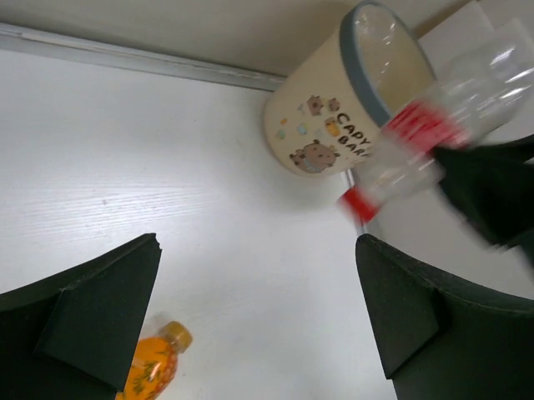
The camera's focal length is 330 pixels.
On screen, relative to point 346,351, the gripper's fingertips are higher.
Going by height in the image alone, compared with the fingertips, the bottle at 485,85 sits higher.
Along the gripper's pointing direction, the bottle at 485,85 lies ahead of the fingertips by 5.0 in.
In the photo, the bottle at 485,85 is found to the right of the gripper.
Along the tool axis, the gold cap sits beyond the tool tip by 2.0 in.
